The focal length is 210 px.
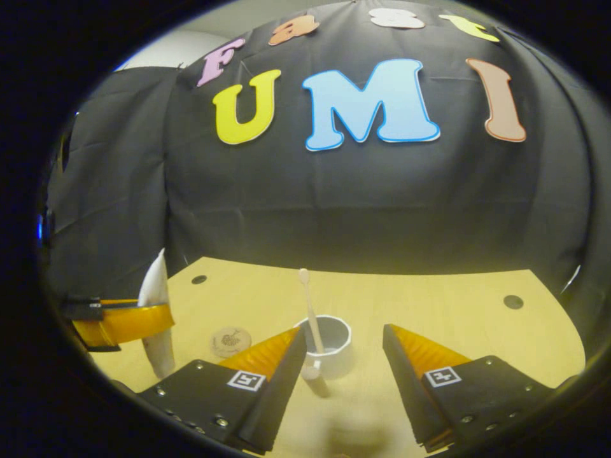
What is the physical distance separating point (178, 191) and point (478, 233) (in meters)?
1.144

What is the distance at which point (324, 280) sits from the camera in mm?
506

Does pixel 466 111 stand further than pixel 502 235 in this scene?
No

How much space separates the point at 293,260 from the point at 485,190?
0.607 m

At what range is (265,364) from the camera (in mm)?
88

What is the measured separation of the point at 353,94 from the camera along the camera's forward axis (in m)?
0.417

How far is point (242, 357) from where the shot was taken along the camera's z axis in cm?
9.4

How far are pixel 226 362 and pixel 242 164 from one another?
667 millimetres

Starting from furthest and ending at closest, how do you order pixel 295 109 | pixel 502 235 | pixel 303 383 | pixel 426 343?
pixel 295 109 > pixel 502 235 > pixel 303 383 > pixel 426 343

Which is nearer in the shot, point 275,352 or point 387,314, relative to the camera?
point 275,352

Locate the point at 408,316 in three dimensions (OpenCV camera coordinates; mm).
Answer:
(190, 191, 320)

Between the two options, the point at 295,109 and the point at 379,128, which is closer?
the point at 379,128

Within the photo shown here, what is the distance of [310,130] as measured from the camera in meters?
0.513

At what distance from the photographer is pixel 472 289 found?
1.070 ft

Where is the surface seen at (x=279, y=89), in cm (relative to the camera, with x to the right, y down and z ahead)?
(-11.3, -50.5, 50.8)

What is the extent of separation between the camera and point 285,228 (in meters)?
0.634

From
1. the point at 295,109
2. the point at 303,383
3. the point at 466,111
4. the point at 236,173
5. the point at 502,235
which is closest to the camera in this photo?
the point at 303,383

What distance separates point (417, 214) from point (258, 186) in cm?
48.0

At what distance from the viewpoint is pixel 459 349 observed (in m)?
0.201

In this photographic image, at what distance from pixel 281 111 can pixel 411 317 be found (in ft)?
2.293

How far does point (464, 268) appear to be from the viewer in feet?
1.390

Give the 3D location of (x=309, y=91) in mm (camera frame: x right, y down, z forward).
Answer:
(-15, -457, 475)

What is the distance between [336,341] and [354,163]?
1.464ft
